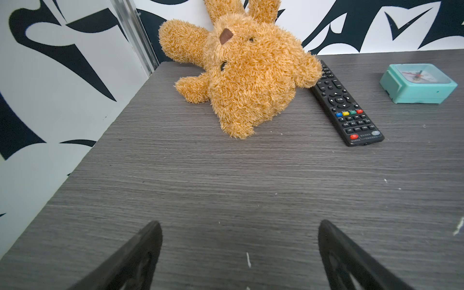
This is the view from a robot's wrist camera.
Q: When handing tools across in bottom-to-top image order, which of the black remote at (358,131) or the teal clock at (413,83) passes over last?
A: the teal clock
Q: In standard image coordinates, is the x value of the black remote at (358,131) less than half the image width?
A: no
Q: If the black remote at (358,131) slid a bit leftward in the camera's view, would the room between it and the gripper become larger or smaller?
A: smaller
